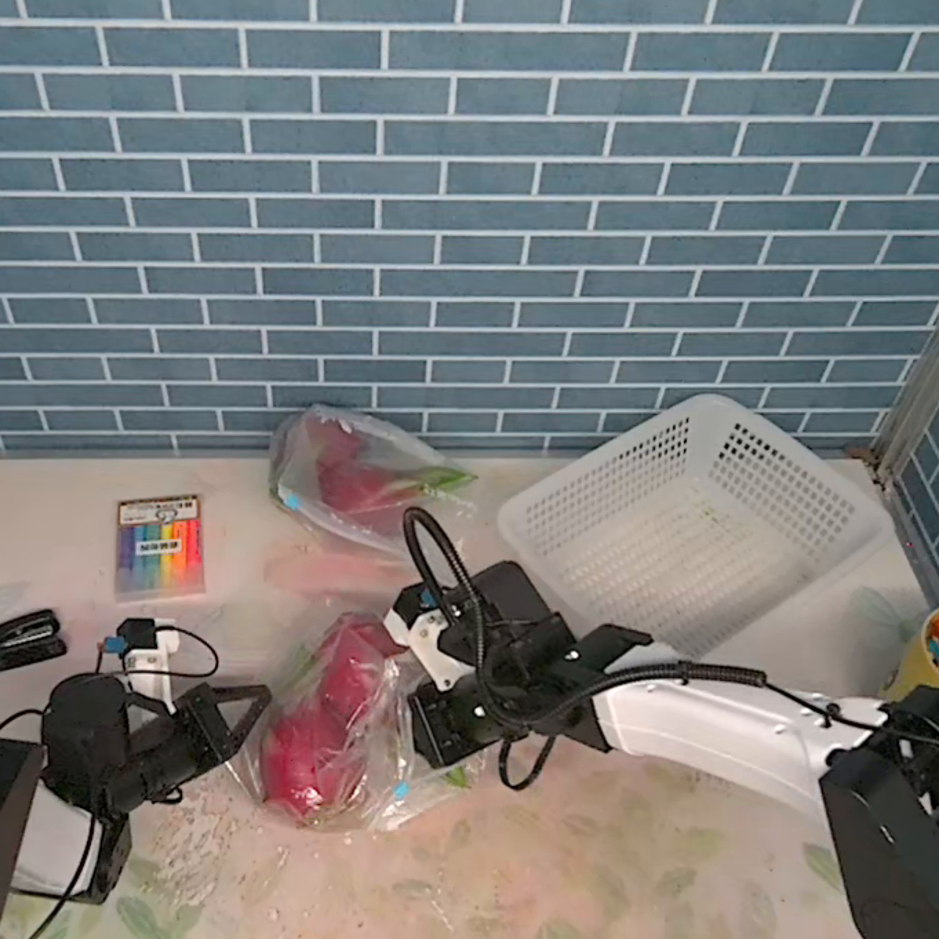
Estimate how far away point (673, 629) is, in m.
1.076
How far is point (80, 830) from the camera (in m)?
0.700
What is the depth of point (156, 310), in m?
1.112
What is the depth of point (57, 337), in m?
1.133
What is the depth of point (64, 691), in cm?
77.8
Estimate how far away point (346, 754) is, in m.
0.825
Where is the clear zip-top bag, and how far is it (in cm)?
(339, 745), 82.3 cm
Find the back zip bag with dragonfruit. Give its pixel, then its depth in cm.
(341, 470), 107.0 cm
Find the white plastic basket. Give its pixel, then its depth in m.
(694, 523), 1.171 m
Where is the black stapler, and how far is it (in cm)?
(31, 639), 104.3 cm
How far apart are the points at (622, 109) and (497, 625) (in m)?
0.518
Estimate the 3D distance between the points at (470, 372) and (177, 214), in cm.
37.3
